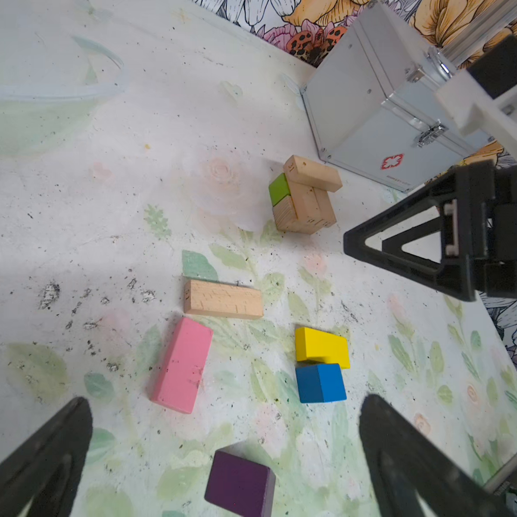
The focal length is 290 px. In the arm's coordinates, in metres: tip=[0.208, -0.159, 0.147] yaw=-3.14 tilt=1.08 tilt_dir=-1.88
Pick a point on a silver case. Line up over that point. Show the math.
Silver case: at (375, 116)
Going straight down, the gripper lands at: (125, 425)
Error right in the image ≈ 0.260 m
Error up in the image ≈ 0.349 m
Image right, in the arm's axes = (cos(yaw), sin(yaw)) = (cos(-3.14), sin(-3.14)) = (-1.000, -0.002)
Image up, in the arm's axes = (-sin(yaw), cos(yaw)) = (0.002, -1.000)
Move = error right * image right + error up * image up = 0.260 * (-1.000, -0.002) + 0.349 * (0.002, -1.000) = (-0.259, -0.350) m
Target = tip + move = (0.208, -0.159) + (-0.259, -0.350) = (-0.051, -0.509) m
Length of the move = sqrt((-0.259)^2 + (-0.350)^2) = 0.435 m
Lined up before moving (within 0.02 m)? 0.435 >= 0.02, so no
